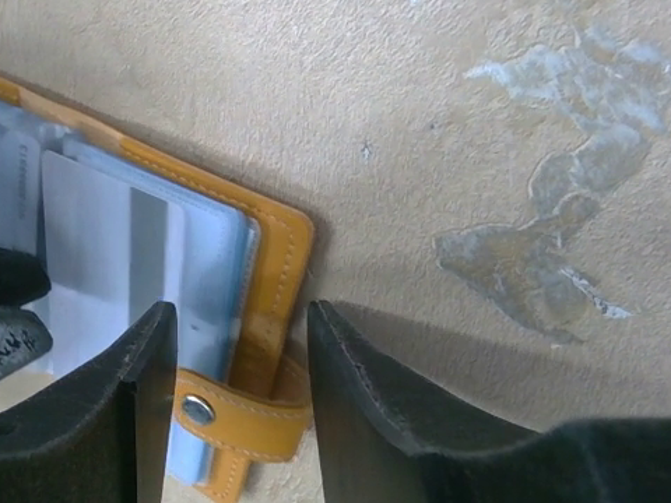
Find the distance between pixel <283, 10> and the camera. approximately 0.129 m
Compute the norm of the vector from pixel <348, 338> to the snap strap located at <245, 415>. approximately 0.055 m
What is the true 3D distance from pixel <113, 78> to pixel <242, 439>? approximately 0.101 m
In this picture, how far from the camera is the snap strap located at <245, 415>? approximately 0.156 m
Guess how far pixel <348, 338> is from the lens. approximately 0.115 m
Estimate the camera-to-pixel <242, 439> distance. approximately 0.158 m
